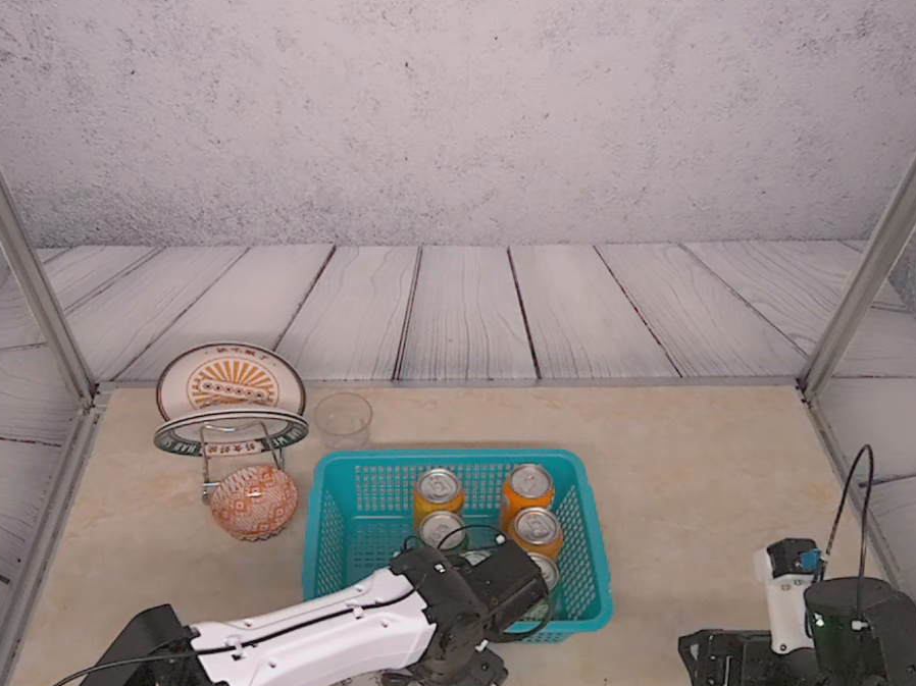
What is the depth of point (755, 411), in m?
1.21
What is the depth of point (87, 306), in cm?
115.8
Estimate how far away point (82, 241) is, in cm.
107.0
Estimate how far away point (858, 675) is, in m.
0.53
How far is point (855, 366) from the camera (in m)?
1.18
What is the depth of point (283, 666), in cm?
49.4
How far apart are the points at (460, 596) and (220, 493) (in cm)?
53.4
